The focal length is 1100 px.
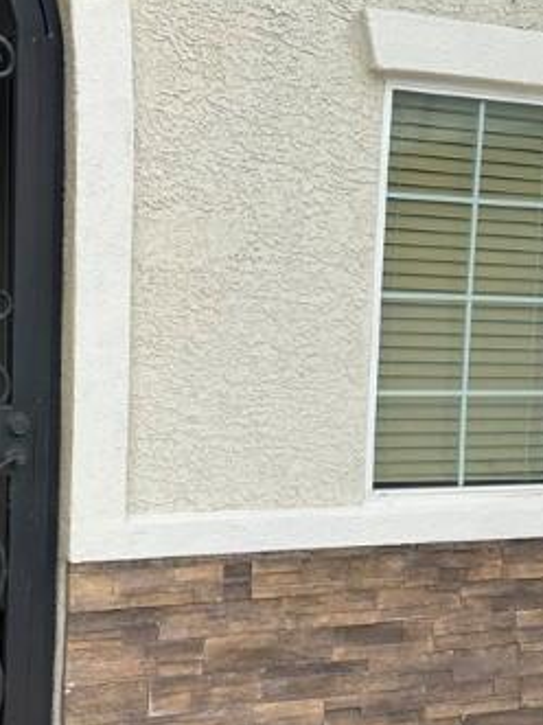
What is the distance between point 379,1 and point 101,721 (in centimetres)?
277

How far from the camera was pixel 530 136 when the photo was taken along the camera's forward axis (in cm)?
457

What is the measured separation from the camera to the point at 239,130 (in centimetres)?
389

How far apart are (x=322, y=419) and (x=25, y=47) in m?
1.68

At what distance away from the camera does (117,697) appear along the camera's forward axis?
12.5 ft

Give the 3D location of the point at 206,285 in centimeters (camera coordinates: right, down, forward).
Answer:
(-23, -27, 388)

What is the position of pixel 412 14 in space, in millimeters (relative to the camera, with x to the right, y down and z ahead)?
(508, -1269, 4132)

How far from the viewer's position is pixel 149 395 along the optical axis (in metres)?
3.81

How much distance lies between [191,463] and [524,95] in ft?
6.46

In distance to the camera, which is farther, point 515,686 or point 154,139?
point 515,686

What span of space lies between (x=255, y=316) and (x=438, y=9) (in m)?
1.35

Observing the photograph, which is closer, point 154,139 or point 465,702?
point 154,139

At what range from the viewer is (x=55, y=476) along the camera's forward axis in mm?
3768

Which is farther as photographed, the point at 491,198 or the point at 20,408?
the point at 491,198

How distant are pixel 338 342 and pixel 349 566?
0.85m

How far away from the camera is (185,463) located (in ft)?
12.8

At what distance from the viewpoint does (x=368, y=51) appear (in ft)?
13.4

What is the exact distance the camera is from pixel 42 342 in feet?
12.2

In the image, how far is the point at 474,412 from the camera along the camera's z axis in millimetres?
4576

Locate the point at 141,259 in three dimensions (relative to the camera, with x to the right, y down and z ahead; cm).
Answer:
(-45, -35, 376)

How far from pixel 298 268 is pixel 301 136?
47cm
